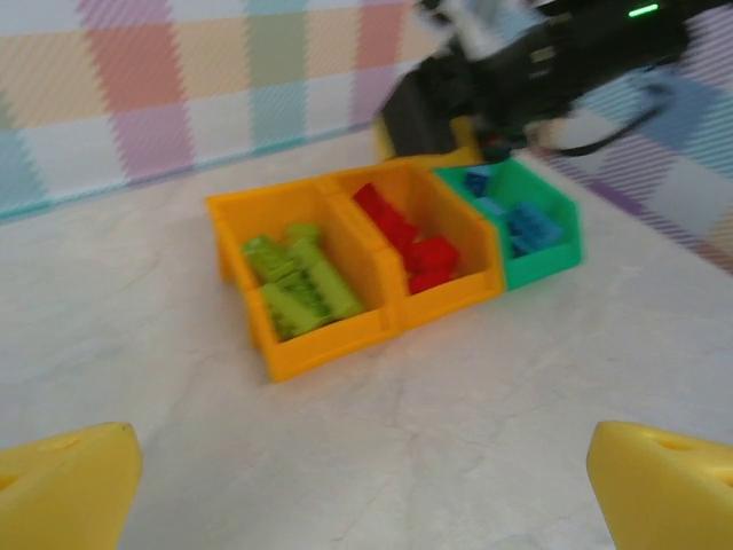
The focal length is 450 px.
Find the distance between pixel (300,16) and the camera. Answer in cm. about 57.6 centimetres
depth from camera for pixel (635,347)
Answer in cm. about 45.3 centimetres
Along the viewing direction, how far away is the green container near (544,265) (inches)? about 18.4 inches
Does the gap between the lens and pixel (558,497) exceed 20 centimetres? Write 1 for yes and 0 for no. 1
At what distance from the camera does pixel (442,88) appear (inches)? about 12.0 inches
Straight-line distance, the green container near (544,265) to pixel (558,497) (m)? about 0.227 metres
